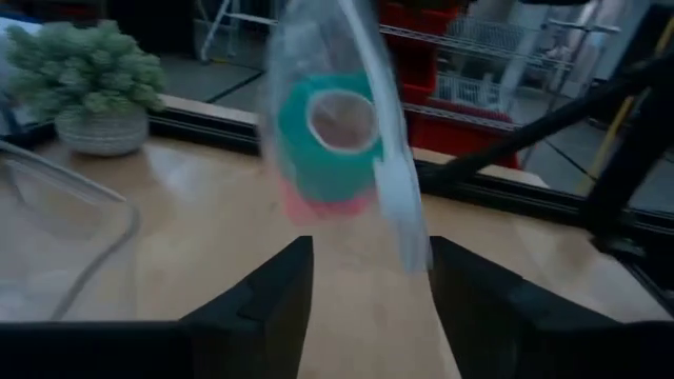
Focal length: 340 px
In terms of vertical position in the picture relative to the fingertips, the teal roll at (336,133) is further up.
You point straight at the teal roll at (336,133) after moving 1.1 centimetres to the left and 3.2 centimetres up.
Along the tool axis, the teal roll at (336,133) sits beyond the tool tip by 3.2 centimetres.
